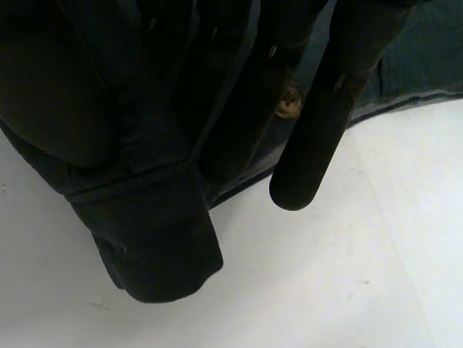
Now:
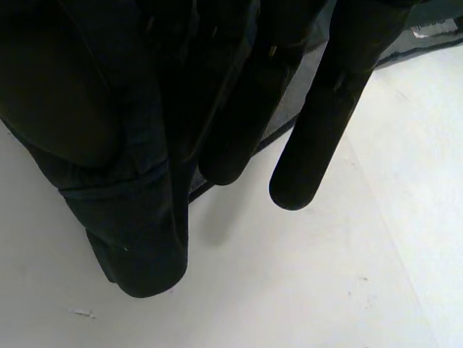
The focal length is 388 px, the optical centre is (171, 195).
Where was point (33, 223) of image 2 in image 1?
[55, 222]
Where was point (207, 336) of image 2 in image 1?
[209, 330]
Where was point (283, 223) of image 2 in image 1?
[286, 226]
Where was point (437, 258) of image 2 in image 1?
[440, 264]
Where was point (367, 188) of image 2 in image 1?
[372, 195]
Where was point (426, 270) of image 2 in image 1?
[428, 275]
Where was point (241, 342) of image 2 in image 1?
[242, 336]
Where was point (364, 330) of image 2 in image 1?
[362, 331]
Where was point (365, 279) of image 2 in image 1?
[366, 282]
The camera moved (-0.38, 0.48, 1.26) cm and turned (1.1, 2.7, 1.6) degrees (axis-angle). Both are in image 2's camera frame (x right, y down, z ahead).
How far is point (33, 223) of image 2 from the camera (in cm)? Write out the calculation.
Same point in image 1: (55, 222)
Lens distortion: small
Corrected for the turn = (55, 222) rotated by (-1.1, -2.7, -1.6) degrees = (36, 234)
Shift in y = 234 - 223 = 11 px
Pixels from centre = 234 - 195 = 39 px
Depth = (focal length * move down - pixels from centre * move ahead) / shift = (388 * 0.48 - 39 * 1.26) / 11 = (186.24 - 49.14) / 11 = 137.1 / 11 = 12.5 cm
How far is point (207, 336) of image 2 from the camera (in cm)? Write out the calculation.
Same point in image 1: (209, 330)
Lens distortion: small
Corrected for the turn = (209, 330) rotated by (-1.1, -2.7, -1.6) degrees = (195, 337)
Shift in x = 195 - 207 = -12 px
Pixels from centre = 195 - 171 = 24 px
Depth = (focal length * move right - pixels from centre * move ahead) / shift = (388 * (-0.38) - 24 * 1.26) / (-12) = (-147.44 - 30.24) / (-12) = -177.68 / (-12) = 14.8 cm
